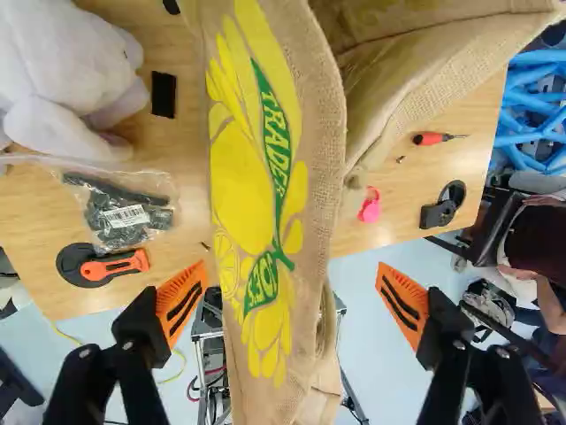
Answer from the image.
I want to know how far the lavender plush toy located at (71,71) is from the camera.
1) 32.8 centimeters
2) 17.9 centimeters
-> 2) 17.9 centimeters
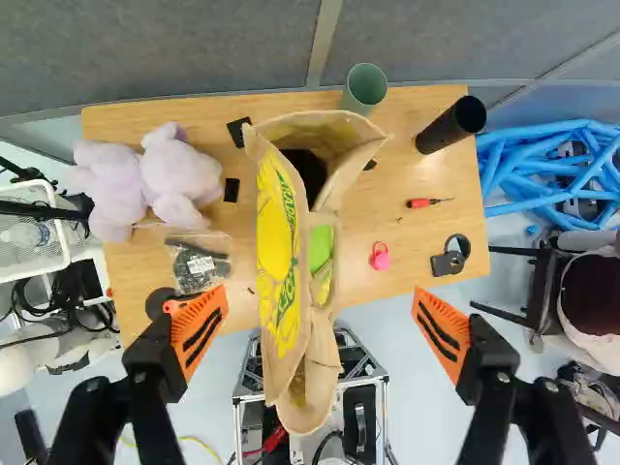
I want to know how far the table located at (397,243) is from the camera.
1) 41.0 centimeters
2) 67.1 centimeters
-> 2) 67.1 centimeters
